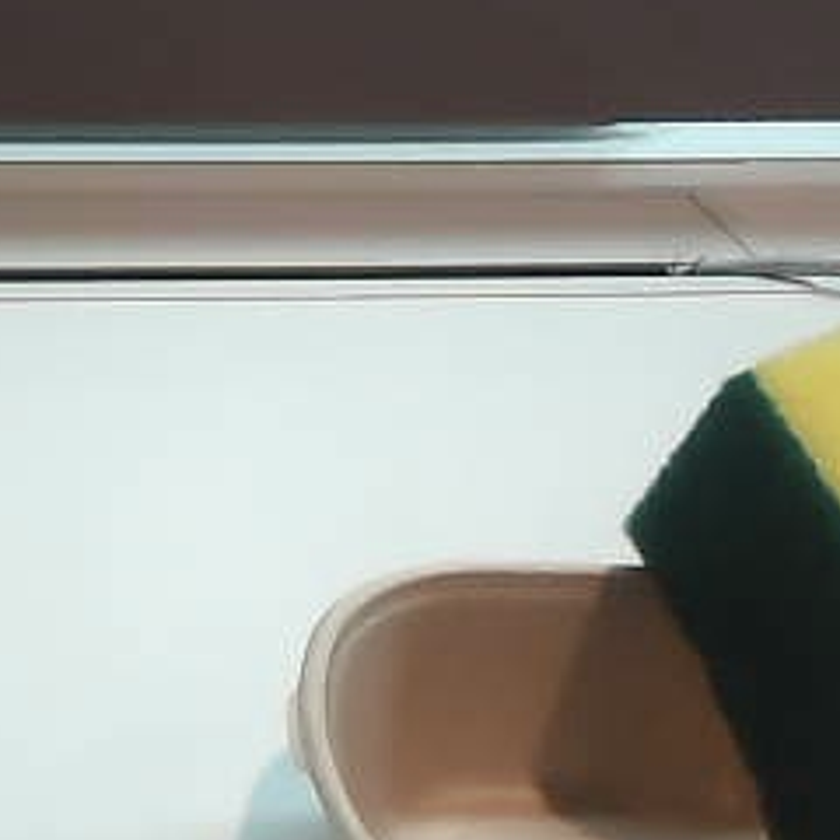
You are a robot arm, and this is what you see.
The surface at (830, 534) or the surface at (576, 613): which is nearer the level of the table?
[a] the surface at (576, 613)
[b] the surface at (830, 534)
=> [a]
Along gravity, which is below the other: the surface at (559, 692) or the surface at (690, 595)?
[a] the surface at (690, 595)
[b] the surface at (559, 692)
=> [b]
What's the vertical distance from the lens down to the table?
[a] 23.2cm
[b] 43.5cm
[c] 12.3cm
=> [a]
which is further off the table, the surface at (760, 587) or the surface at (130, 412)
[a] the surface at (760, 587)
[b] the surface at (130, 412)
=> [a]
